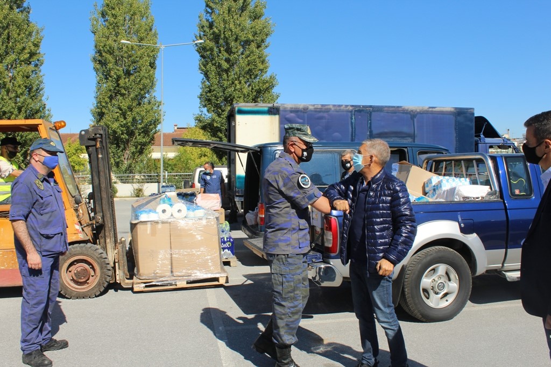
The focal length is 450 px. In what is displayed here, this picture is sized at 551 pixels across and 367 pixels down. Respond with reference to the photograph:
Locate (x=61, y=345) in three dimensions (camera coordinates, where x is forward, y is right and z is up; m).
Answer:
(4.28, -2.02, -1.53)

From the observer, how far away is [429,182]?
20.4 ft

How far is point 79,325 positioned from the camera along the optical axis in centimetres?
491

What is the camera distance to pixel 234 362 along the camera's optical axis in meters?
3.96

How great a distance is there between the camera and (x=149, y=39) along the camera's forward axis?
29312mm

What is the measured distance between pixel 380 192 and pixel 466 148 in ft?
35.1

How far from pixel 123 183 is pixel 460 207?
2493 centimetres

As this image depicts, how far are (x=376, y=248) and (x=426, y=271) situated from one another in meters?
1.65

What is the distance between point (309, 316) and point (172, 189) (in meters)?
3.84

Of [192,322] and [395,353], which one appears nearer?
[395,353]

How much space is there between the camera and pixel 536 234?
259 cm

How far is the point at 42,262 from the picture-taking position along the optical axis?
3977 millimetres

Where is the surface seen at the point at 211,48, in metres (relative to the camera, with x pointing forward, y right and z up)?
(26.33, -3.73, 7.84)

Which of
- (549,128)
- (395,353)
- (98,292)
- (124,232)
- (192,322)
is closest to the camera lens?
(549,128)

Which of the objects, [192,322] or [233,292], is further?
[233,292]

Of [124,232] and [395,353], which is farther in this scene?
[124,232]

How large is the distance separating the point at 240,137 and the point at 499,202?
23.5 feet

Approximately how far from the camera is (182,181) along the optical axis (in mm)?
27875

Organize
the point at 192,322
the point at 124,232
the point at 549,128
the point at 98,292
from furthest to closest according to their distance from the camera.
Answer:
the point at 124,232
the point at 98,292
the point at 192,322
the point at 549,128

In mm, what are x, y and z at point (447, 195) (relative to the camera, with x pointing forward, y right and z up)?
(5766, 2191, -157)

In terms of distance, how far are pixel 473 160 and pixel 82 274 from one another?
17.9 feet

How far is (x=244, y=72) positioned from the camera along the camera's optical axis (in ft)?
86.1

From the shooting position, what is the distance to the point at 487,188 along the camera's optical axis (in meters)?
5.52
